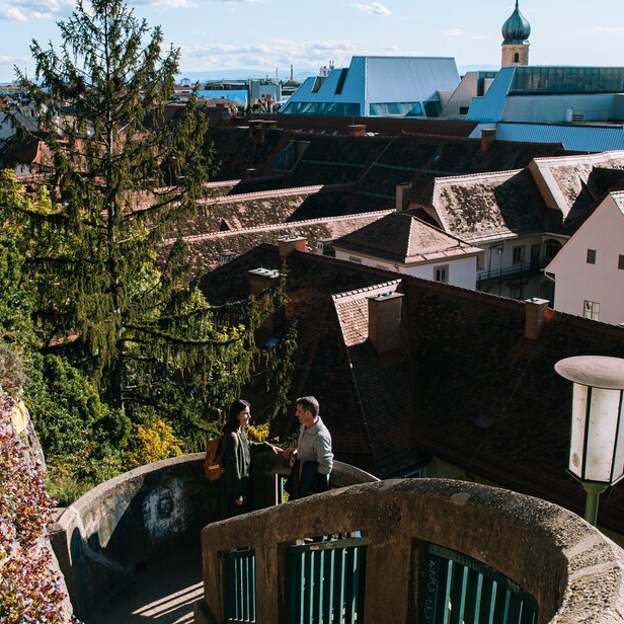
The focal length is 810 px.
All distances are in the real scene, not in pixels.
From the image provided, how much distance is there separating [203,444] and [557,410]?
24.3ft

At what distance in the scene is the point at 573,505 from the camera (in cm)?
1495

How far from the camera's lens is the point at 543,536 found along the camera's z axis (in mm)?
4391

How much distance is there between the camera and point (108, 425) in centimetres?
1505

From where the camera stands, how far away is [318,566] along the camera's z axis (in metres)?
7.20

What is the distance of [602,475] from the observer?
6257 millimetres

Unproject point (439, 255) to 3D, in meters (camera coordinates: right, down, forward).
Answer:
(4.86, -2.15, 31.07)

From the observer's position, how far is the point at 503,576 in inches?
192

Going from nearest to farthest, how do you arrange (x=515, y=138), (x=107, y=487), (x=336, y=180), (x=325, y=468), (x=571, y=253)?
(x=325, y=468) < (x=107, y=487) < (x=571, y=253) < (x=336, y=180) < (x=515, y=138)

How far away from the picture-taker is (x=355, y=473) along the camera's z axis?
10.4 m

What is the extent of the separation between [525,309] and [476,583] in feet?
44.0

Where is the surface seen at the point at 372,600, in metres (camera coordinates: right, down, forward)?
(0.46, 2.19, 6.16)

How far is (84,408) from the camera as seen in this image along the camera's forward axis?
48.2 ft

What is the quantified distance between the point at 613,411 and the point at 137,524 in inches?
314

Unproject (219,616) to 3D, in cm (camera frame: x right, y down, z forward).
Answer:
(-107, 350, 929)

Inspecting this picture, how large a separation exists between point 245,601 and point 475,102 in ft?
219

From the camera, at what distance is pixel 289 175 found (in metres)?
51.8

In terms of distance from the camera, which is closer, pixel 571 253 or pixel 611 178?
pixel 571 253

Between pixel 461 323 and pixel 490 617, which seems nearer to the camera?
pixel 490 617

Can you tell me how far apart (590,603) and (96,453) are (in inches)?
469

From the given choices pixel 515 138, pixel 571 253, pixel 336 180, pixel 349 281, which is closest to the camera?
pixel 349 281

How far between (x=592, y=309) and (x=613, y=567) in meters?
27.1

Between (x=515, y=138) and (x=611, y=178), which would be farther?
(x=515, y=138)
